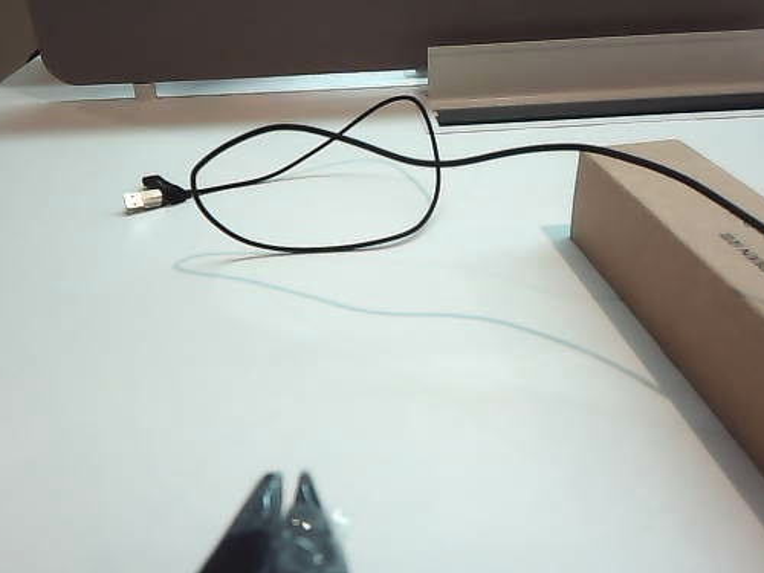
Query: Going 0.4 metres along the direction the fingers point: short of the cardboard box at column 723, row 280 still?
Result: No.
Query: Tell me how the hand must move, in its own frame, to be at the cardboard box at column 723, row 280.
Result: Right 0.169 metres, down 0.092 metres and forward 0.193 metres.
